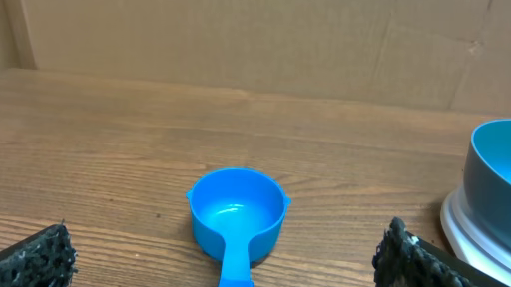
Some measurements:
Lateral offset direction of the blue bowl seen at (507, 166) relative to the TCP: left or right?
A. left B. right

B

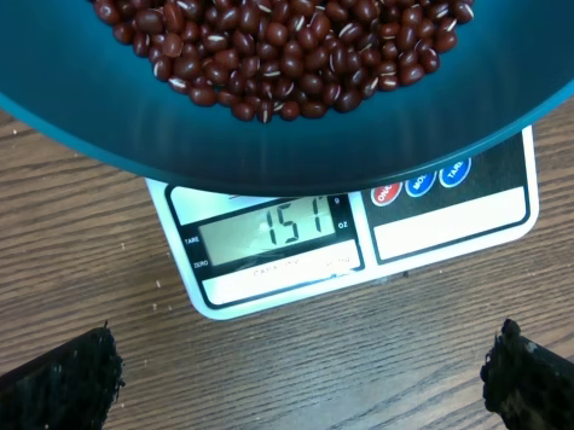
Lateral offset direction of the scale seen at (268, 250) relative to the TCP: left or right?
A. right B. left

B

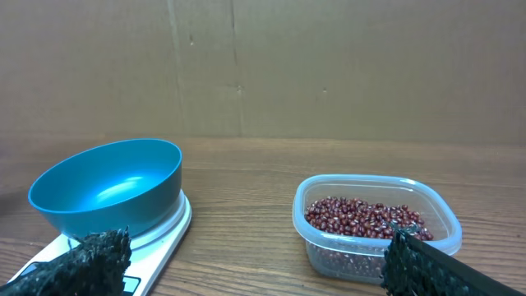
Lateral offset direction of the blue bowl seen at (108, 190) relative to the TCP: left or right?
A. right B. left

B

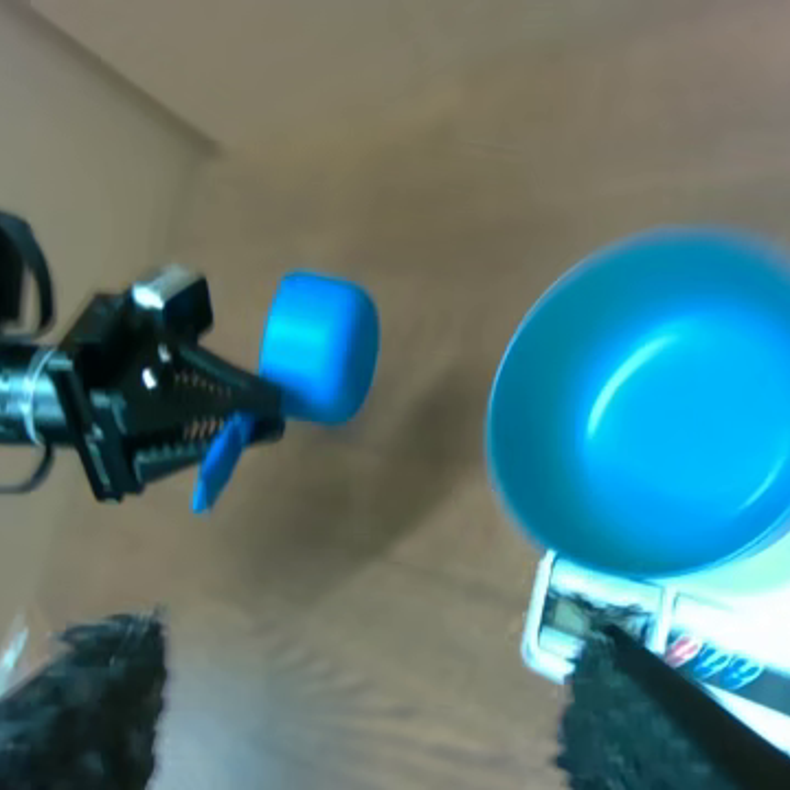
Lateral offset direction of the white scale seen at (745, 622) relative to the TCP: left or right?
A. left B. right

B

